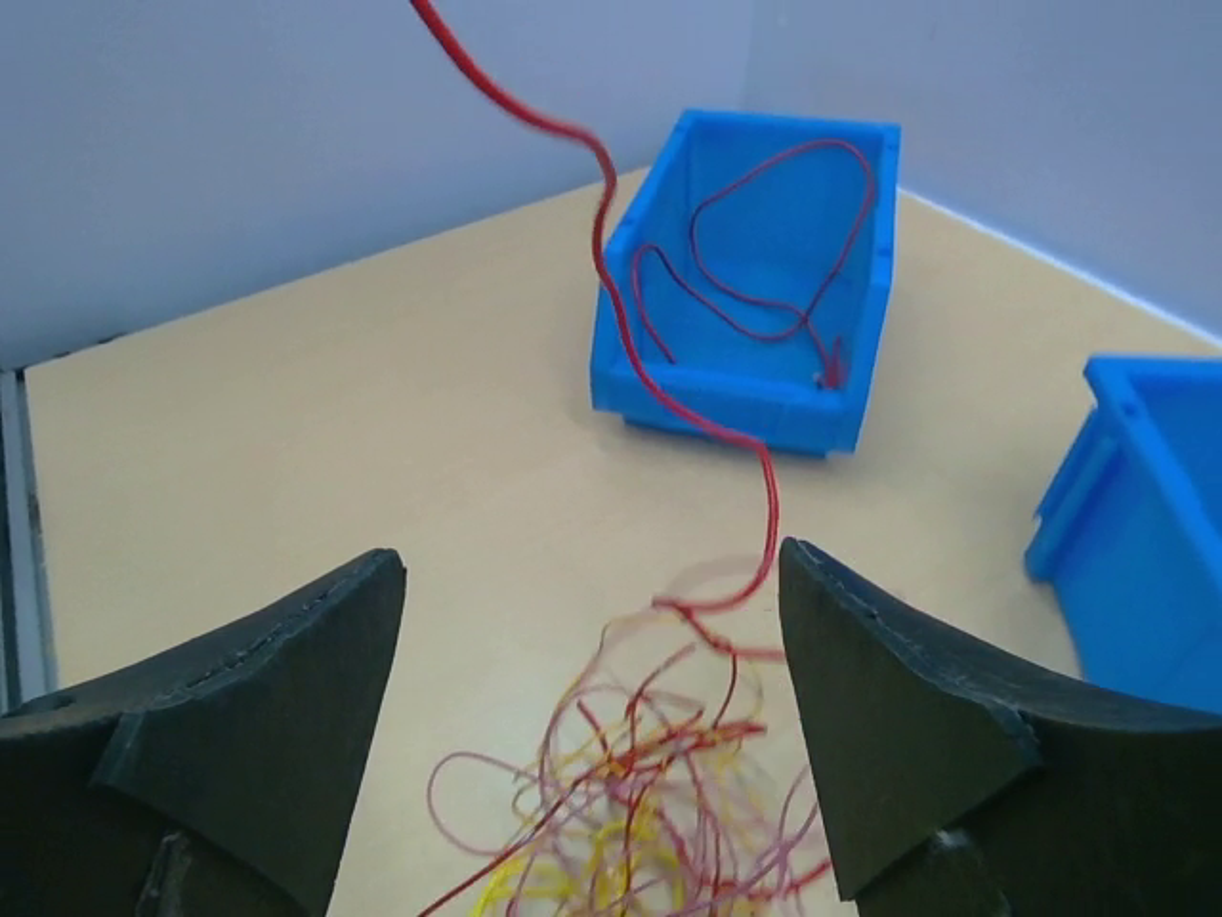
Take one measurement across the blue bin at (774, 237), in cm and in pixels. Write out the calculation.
Physical size ≈ 14.4 cm
Edges: (611, 270), (889, 293)
Size in the image = √((889 - 611)² + (293 - 270)²) = 279 px
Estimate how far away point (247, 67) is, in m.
0.551
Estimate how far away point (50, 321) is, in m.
0.579
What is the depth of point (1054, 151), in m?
0.564
